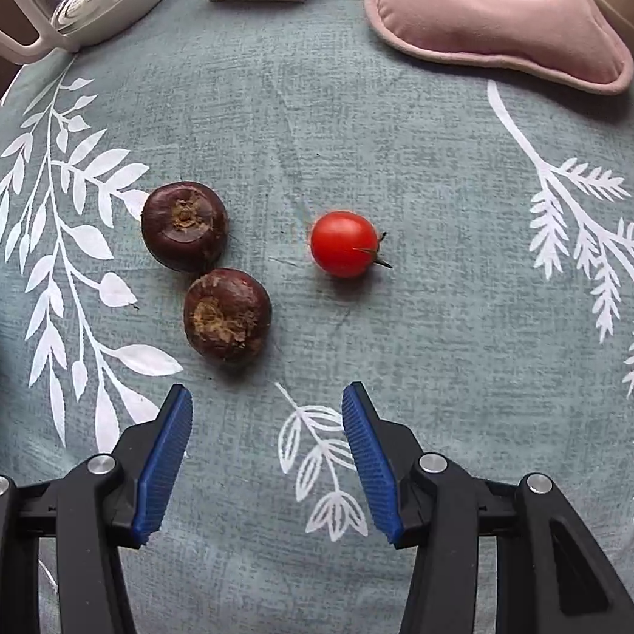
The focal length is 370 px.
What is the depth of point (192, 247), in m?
0.16
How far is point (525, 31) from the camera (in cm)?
12.4
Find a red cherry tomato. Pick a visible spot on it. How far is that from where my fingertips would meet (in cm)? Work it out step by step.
Where the fingertips would meet: at (270, 398), depth ≈ 12.9 cm
Red cherry tomato: at (344, 243), depth ≈ 14.2 cm
Ahead = object depth - fingertip depth = 14.2 - 12.9 = 1.3 cm
Right of the fingertips ≈ 2.8 cm
Down from the fingertips ≈ -5.7 cm
Distance = √(ahead² + right² + down²) = √(1.3² + 2.8² + (-5.7)²) = 6.5 cm
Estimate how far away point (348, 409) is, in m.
0.11
